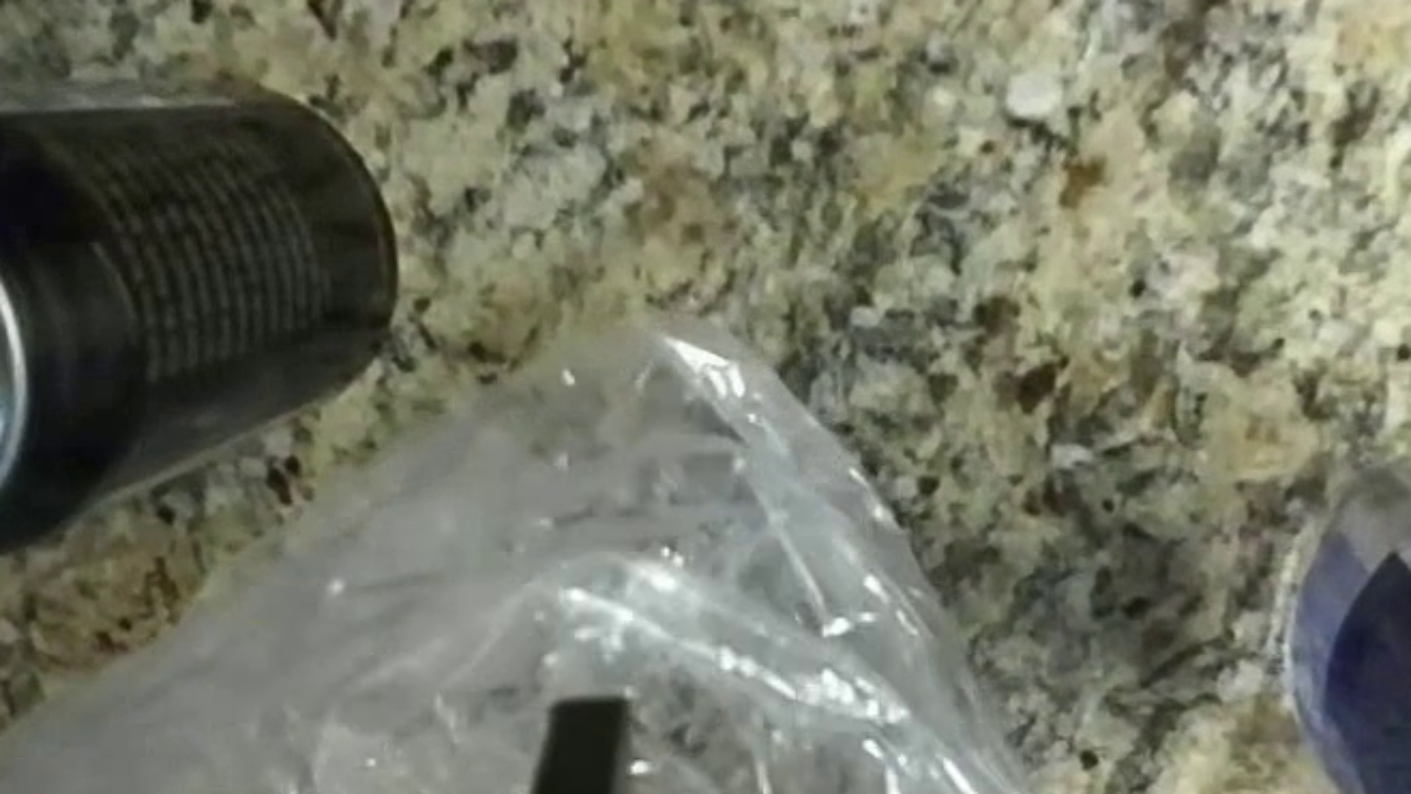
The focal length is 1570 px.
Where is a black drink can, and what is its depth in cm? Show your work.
Position in the image: (215, 252)
Endpoints: (12, 86), (12, 550)
Span in the image = 550 - 86 = 464 px
Actual span ≈ 6.3 cm
Depth = focal length * actual span / span in the image = 1570 * 6.3 / 464 = 21.3 cm
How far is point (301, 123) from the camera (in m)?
0.287
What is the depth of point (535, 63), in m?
0.295
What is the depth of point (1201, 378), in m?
0.295
